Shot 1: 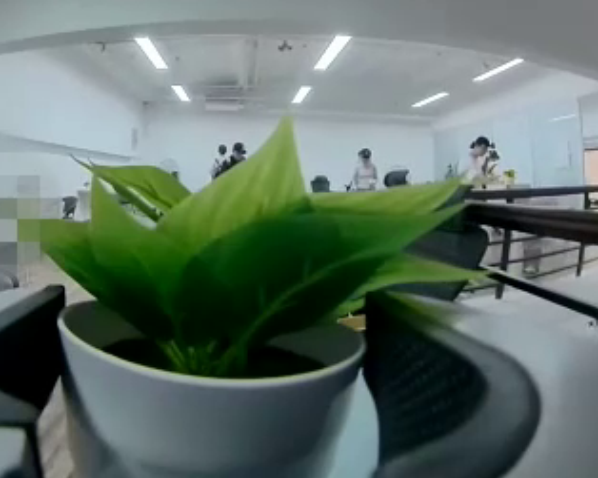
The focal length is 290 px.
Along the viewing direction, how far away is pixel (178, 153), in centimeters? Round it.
565 centimetres
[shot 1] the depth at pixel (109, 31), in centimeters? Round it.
133 centimetres
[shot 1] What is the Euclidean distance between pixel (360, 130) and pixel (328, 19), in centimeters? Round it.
513 centimetres
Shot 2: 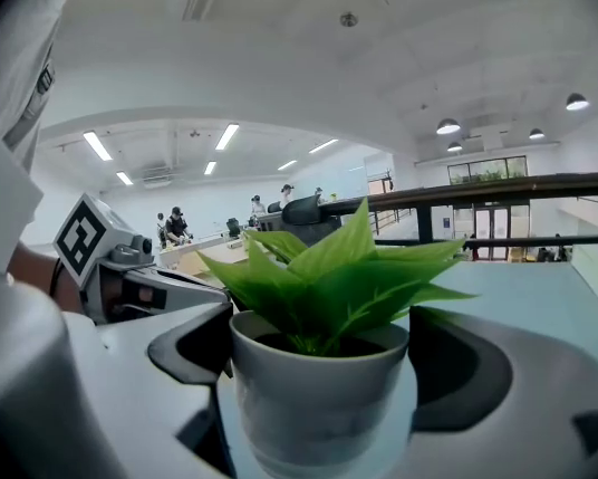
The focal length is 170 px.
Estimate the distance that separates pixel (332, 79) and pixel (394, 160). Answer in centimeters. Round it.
327 centimetres
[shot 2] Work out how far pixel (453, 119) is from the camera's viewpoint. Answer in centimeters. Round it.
200 centimetres
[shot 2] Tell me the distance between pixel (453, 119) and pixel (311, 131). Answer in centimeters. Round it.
291 centimetres
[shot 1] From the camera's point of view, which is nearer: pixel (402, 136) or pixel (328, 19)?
Pixel (328, 19)
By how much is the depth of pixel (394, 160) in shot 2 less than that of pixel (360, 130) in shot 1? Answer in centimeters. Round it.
220 centimetres
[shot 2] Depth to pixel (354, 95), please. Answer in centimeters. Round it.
253 centimetres
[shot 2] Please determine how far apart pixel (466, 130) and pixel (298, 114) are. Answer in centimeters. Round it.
597 centimetres
